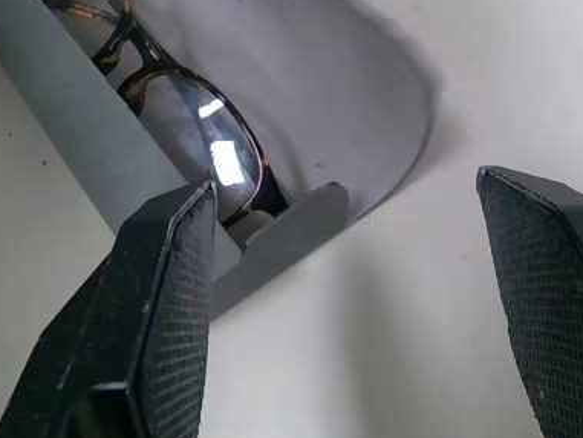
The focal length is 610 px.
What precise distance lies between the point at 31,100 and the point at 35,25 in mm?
23

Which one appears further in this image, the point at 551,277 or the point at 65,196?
the point at 65,196

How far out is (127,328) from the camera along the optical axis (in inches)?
2.51

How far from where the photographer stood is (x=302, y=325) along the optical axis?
0.17 m

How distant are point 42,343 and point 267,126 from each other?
144 millimetres

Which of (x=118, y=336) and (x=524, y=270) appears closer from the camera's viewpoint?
(x=118, y=336)

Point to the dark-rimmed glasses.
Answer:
(161, 94)

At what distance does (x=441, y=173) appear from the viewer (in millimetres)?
193

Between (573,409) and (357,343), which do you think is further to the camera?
(357,343)

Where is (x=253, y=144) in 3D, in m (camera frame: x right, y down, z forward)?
(-0.012, -0.023, 0.182)

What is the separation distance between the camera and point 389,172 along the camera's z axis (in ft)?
0.63

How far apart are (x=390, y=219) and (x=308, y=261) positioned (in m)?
0.03

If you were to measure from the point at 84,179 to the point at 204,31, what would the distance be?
0.08 meters

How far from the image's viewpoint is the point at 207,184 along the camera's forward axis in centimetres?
9.8

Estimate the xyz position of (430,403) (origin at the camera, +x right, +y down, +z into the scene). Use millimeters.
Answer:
(35, 46, 156)

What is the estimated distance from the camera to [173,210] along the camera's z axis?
8.1 centimetres

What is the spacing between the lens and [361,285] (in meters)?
0.17

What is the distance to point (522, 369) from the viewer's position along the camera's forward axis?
0.293 ft
